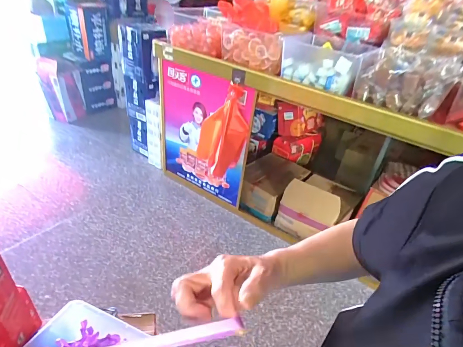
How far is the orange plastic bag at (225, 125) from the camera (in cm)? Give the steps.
Endpoints: (243, 88), (208, 172)
Physical span ≈ 39.6 cm
Apparent span = sqrt((243 - 208)^2 + (172 - 88)^2) = 91 px
Focal length ≈ 310 px
Depth = focal length * physical span / apparent span = 310 * 39.6 / 91 = 134.9 cm
